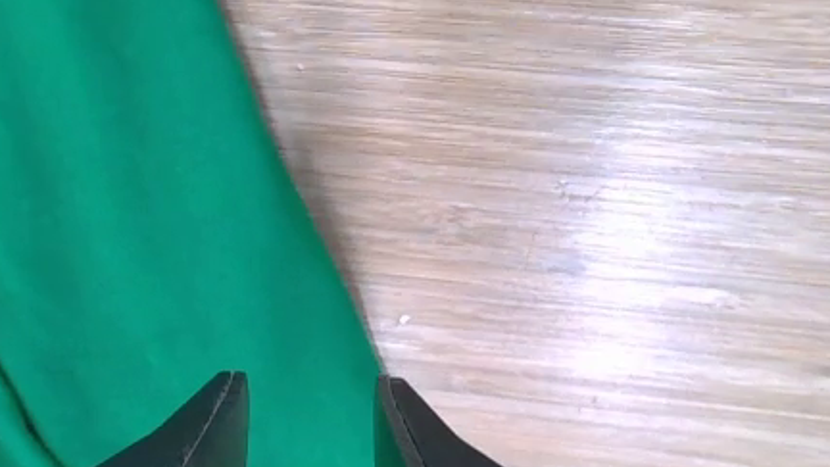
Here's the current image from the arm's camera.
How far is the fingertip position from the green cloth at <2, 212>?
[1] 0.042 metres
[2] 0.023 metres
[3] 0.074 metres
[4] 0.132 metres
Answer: [4] 0.132 metres
